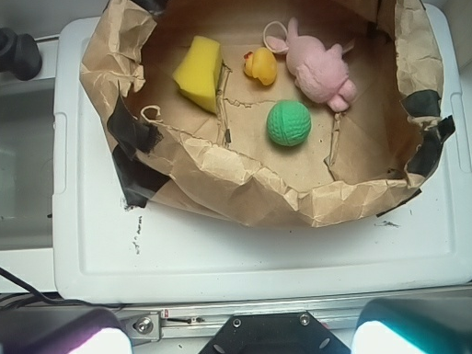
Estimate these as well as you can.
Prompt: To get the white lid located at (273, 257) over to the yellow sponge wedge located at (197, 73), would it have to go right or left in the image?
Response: left

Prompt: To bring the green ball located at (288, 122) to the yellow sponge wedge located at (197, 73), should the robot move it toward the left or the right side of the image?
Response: left

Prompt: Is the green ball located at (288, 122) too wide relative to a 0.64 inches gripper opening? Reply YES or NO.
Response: YES

